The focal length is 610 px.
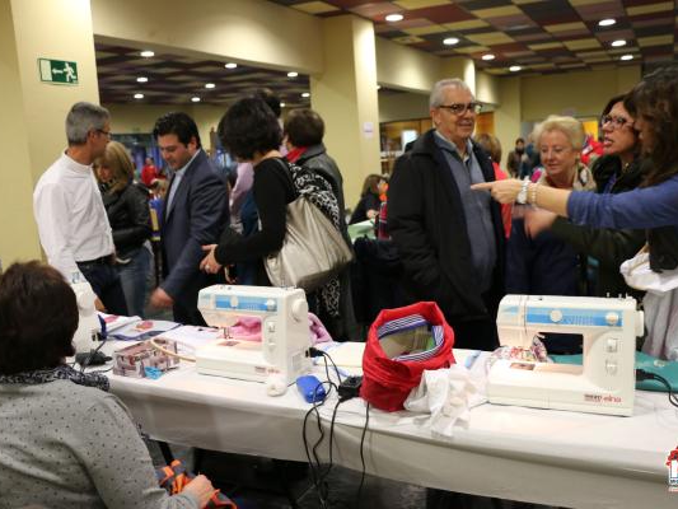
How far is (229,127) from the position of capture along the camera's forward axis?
2.18 metres

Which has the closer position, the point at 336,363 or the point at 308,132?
the point at 336,363

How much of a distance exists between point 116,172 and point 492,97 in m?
10.3

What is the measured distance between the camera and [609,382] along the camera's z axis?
1.34 metres

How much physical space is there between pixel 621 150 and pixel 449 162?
63cm

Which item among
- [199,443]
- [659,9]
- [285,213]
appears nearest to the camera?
[199,443]

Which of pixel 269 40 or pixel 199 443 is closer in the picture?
pixel 199 443

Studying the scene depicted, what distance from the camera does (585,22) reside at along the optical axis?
7536 mm

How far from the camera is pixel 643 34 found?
871 centimetres

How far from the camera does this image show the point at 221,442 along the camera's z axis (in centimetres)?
167

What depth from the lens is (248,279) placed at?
2282mm

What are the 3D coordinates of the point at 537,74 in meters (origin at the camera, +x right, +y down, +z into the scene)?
(4.25, -3.85, 13.02)

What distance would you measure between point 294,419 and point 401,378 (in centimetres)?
31

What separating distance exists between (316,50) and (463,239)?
4.69 meters

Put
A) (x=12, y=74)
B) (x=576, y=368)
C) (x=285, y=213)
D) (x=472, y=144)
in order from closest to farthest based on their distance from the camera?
(x=576, y=368), (x=285, y=213), (x=472, y=144), (x=12, y=74)

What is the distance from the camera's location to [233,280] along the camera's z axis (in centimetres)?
249

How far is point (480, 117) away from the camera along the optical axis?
46.1ft

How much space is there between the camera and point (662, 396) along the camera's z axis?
4.63 feet

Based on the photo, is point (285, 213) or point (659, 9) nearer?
point (285, 213)

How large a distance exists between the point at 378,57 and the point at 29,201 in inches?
215

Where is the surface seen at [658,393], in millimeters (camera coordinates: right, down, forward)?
(748, 327, 1424)

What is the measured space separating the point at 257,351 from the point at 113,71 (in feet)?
26.5

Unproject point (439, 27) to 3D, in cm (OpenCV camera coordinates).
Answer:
(120, -271, 727)
